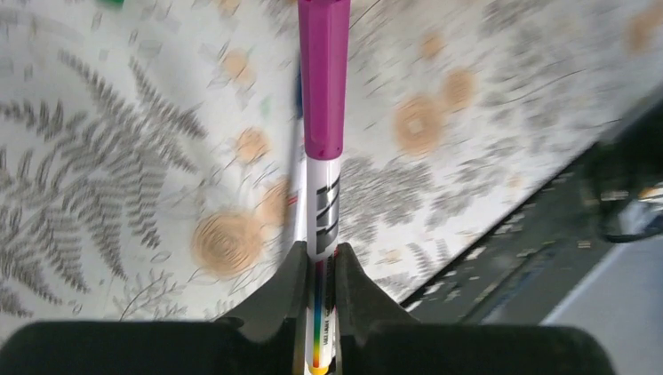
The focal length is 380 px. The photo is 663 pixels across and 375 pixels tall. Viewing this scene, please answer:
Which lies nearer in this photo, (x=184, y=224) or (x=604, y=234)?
(x=184, y=224)

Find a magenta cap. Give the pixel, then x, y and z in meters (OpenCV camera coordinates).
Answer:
(323, 73), at (-0.002, -0.028, 0.095)

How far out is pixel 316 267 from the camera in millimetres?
123

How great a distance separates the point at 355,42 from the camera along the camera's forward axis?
0.766ft

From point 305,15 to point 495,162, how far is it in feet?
0.826

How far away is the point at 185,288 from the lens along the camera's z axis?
211 mm

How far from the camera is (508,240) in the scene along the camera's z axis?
12.66 inches

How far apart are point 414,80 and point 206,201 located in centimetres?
15.4

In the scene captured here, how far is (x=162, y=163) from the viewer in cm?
19.6

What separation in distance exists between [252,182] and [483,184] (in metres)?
0.182

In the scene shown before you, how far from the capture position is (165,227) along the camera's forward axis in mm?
201

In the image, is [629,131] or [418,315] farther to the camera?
[629,131]

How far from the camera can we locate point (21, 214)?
0.173 m

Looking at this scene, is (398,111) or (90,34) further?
(398,111)

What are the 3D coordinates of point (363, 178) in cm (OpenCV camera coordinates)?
(2.1, -0.6, 25.1)

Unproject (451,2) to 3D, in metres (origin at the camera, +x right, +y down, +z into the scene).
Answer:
(0.081, -0.125, 0.260)

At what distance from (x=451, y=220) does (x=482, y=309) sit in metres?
0.091

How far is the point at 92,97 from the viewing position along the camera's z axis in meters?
0.179
